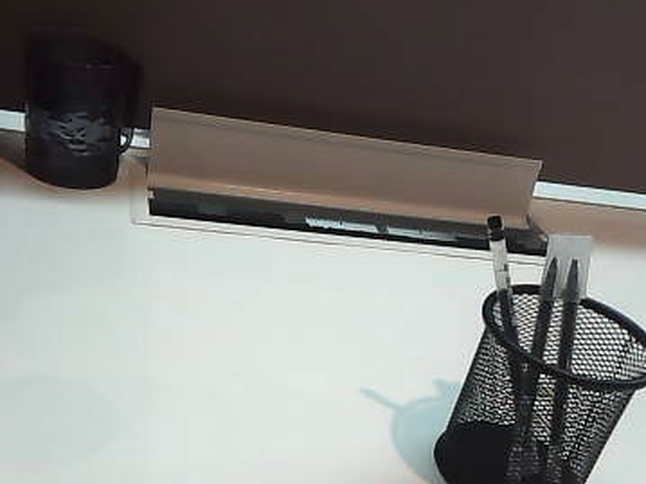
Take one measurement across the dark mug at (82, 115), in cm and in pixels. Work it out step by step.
Actual size ≈ 11.6 cm
Edges: (82, 38), (82, 188)
Apparent size = 188 - 38 = 150 px
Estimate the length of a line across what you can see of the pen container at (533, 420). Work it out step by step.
Actual size ≈ 7.4 cm
Edges: (467, 381), (612, 430)
Apparent size = √((612 - 467)² + (430 - 381)²) = 153 px
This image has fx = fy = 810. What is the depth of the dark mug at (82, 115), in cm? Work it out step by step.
Depth = focal length × actual size / apparent size = 810 × 11.6 / 150 = 62.6 cm
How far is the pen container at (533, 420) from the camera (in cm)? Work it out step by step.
Depth = focal length × actual size / apparent size = 810 × 7.4 / 153 = 39.2 cm
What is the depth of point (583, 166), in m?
0.828
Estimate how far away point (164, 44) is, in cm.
68.1
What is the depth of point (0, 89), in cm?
68.2
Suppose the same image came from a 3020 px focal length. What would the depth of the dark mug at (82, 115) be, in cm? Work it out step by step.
Depth = focal length × actual size / apparent size = 3020 × 11.6 / 150 = 233.5 cm
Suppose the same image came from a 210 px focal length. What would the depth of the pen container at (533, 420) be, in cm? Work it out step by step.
Depth = focal length × actual size / apparent size = 210 × 7.4 / 153 = 10.2 cm
